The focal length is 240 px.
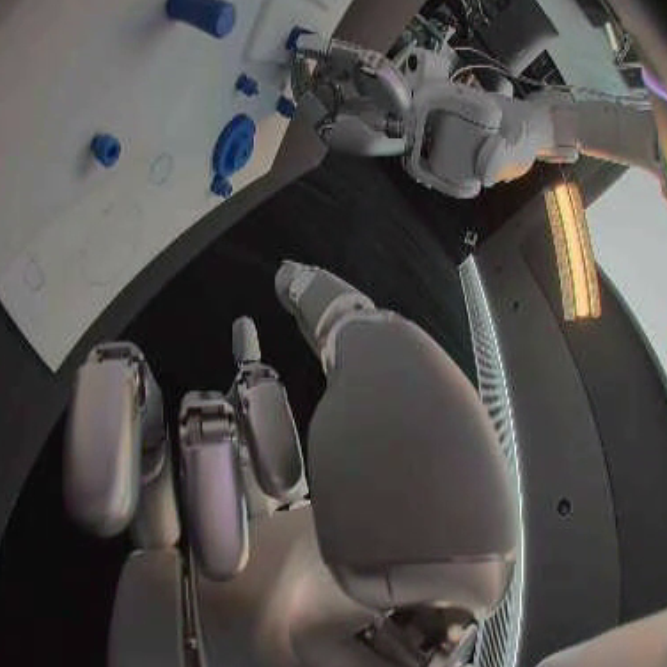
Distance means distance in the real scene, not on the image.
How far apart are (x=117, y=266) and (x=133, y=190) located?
0.06 metres

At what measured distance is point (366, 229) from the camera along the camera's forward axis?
1601mm

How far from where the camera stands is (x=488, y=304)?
212.7 cm

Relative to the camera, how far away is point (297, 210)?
4.001 ft

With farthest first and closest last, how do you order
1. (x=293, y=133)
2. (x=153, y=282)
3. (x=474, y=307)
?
(x=474, y=307), (x=293, y=133), (x=153, y=282)

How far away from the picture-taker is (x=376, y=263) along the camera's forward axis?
151.3 centimetres

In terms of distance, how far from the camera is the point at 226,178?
0.25 m

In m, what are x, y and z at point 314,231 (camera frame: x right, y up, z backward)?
(-0.094, 0.436, -1.241)

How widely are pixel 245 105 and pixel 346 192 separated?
159.7 cm

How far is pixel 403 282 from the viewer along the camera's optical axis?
1.65 metres

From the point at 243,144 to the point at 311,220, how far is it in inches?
42.44

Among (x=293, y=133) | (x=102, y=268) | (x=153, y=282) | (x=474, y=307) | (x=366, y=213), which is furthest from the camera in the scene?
(x=474, y=307)

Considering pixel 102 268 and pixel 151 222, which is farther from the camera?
pixel 151 222

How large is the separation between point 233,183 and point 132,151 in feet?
0.66

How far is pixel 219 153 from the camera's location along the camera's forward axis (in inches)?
8.29

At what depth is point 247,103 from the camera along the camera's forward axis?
0.683ft

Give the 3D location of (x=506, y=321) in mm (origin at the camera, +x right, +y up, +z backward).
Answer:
(1521, 119, -1824)

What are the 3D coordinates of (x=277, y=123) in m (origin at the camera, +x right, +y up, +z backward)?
(-0.075, 0.249, -0.301)

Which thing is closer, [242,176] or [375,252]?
[242,176]

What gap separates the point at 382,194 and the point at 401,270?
2.560 ft

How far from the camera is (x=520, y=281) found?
6.148 ft

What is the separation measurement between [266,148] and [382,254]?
1.36 metres

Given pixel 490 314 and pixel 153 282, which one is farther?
pixel 490 314
